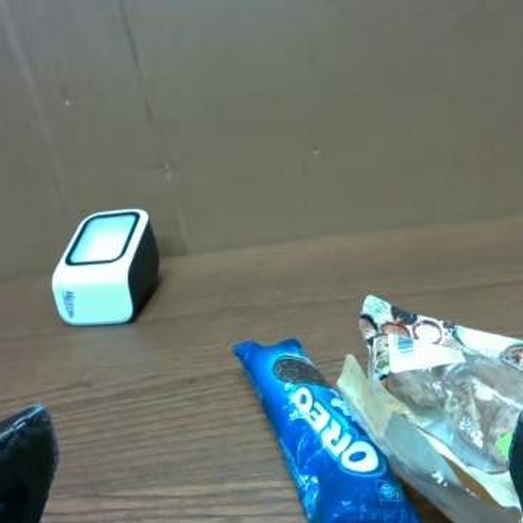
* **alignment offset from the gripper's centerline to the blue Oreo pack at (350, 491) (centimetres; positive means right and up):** (3.7, -14.6)
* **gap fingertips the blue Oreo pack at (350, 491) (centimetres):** 18.4
